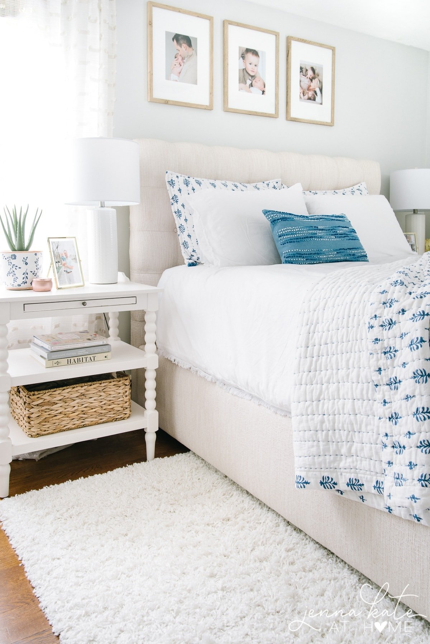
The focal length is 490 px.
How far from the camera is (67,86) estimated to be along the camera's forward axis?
220 centimetres

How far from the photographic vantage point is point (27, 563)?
138cm

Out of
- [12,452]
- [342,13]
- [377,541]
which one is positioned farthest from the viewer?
[342,13]

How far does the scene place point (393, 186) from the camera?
138 inches

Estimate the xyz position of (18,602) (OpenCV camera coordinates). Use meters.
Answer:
(-0.49, 0.70, 1.24)

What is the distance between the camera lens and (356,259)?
7.11ft

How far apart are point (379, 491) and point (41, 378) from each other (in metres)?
1.21

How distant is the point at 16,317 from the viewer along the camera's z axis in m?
1.72

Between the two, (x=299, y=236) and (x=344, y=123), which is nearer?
(x=299, y=236)

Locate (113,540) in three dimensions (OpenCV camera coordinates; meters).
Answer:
(-0.30, 0.66, 1.48)

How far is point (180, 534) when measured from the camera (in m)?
1.51

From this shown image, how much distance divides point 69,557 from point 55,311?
83cm

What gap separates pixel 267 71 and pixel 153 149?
1.06 meters

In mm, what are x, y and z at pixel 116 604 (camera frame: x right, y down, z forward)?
(-242, 696, 1219)

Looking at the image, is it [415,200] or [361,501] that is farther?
[415,200]

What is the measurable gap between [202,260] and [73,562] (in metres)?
1.35

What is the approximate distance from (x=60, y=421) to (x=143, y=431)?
61 centimetres

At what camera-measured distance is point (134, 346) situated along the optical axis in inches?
96.8

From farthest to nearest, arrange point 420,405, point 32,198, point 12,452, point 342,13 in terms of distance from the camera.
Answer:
point 342,13, point 32,198, point 12,452, point 420,405

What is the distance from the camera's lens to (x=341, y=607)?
3.94 feet

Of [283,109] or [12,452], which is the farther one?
[283,109]

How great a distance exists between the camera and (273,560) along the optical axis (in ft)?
4.53

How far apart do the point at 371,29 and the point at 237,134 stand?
129cm
